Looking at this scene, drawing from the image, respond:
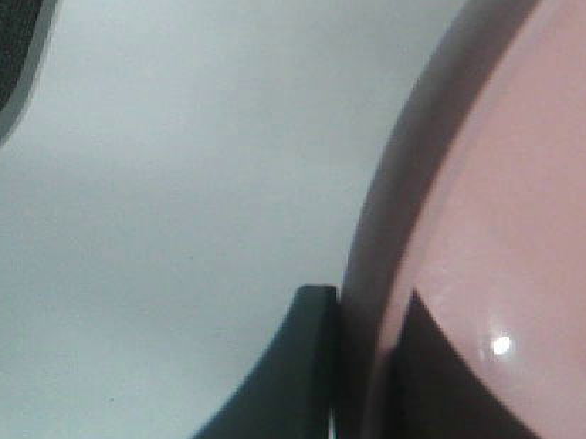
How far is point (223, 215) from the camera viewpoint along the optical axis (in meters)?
0.27

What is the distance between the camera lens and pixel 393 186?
92 mm

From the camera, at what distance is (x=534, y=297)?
126mm

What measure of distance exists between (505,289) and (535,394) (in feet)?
0.08

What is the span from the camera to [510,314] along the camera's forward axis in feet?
0.41

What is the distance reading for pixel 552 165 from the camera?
0.12 metres

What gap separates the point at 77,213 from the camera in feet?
0.79

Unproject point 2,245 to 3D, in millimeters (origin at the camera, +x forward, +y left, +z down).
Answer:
(235, 91, 7)

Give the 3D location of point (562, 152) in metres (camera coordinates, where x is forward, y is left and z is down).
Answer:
(0.115, -0.045, -0.011)

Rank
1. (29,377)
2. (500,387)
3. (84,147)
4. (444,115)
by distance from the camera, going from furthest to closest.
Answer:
(29,377) → (84,147) → (500,387) → (444,115)

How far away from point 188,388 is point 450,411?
0.749 ft

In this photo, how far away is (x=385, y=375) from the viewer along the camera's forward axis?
0.306 feet

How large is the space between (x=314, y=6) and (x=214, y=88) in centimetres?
4.6

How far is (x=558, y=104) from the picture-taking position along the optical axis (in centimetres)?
10.9

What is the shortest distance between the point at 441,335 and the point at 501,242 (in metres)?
0.03

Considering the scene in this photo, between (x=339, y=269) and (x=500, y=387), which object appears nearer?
(x=500, y=387)

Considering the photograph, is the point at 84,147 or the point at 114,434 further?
the point at 114,434

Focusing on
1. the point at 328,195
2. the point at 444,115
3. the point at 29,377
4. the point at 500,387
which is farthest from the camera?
the point at 328,195

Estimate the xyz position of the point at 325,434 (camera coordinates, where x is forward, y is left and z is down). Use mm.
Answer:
(91, -4, 26)

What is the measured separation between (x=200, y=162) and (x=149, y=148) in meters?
0.02

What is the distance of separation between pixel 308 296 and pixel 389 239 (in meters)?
0.03

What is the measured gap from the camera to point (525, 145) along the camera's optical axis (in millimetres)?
111

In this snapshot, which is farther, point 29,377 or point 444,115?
point 29,377
